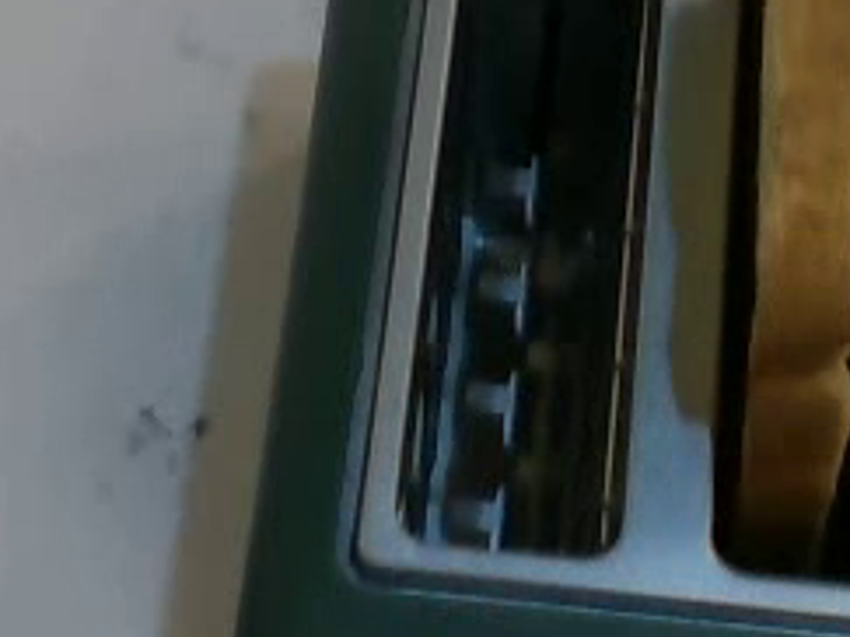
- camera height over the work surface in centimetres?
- 45.9cm.
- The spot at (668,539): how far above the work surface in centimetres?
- 15.9cm.
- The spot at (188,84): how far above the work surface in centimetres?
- 0.0cm.
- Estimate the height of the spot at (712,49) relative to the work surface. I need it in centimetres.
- 15.8cm.
